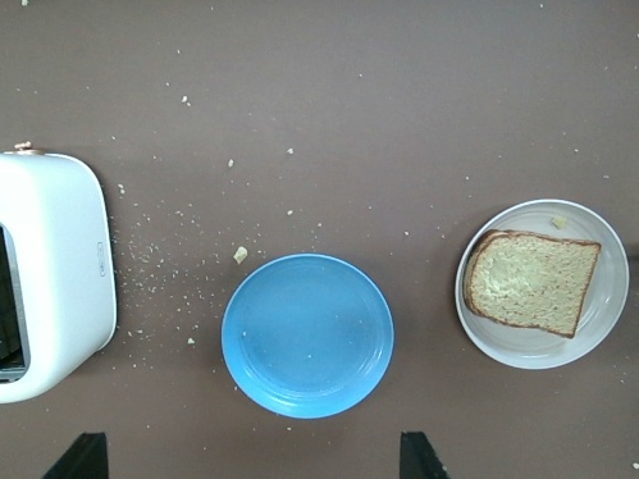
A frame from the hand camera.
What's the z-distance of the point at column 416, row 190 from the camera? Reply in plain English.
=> Somewhere near 57.6 cm.
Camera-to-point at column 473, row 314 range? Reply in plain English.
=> 58.8 cm from the camera.
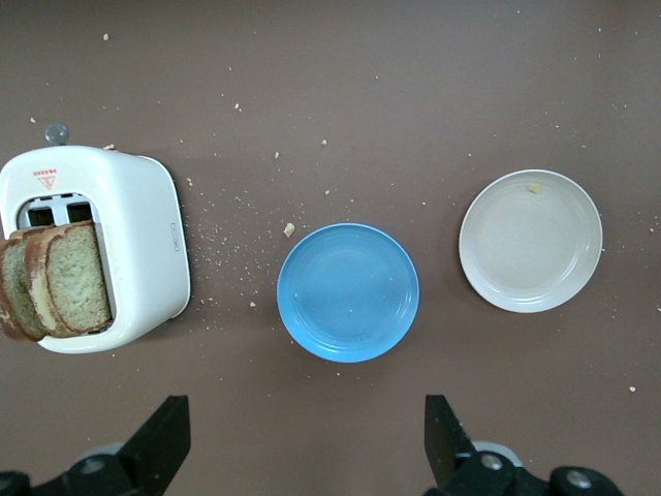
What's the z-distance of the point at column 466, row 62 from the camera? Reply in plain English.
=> Somewhere near 54.0 cm.
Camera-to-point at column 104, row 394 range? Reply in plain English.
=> 60.0 cm from the camera.
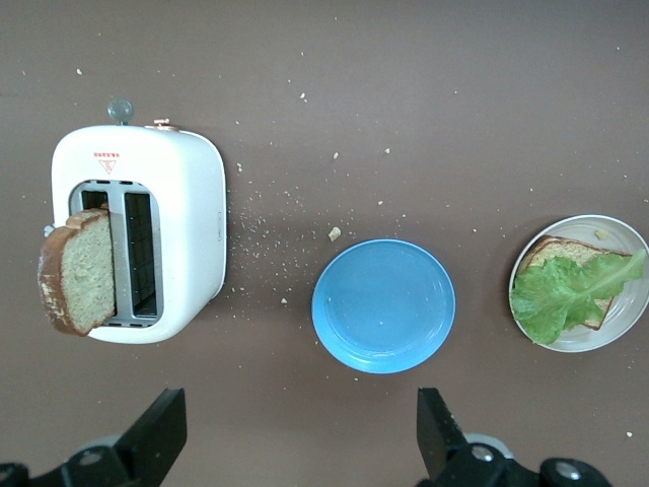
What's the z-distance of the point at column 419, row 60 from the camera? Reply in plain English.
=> Somewhere near 49.4 cm.
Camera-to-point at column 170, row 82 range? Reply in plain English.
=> 50.2 cm from the camera.
